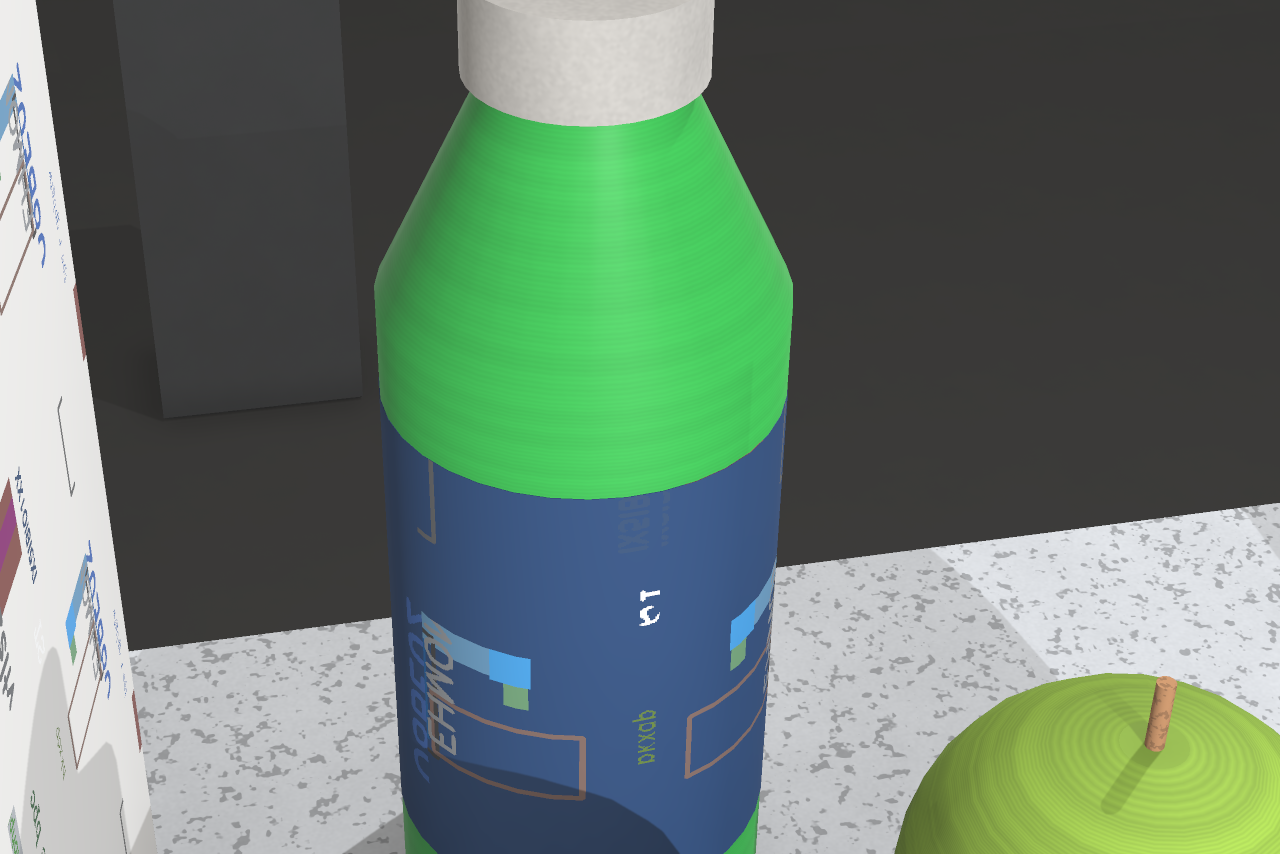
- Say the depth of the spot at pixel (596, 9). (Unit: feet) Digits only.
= 0.8
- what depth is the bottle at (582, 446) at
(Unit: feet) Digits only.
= 0.9
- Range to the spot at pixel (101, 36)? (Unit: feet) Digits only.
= 8.2
